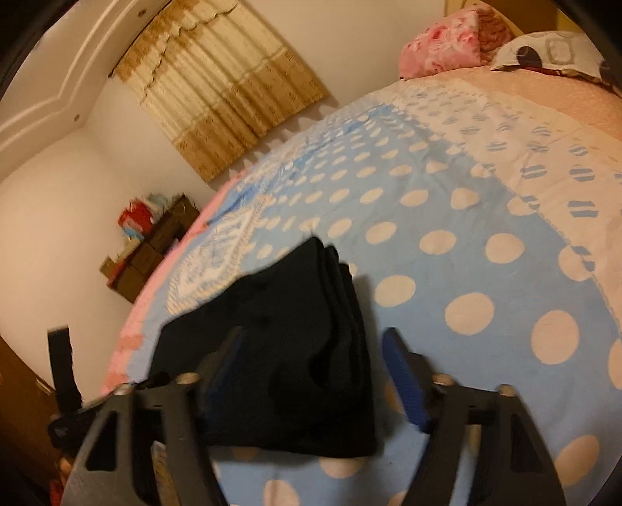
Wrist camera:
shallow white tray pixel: not in this picture
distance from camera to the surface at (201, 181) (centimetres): 222
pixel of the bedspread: (466, 253)
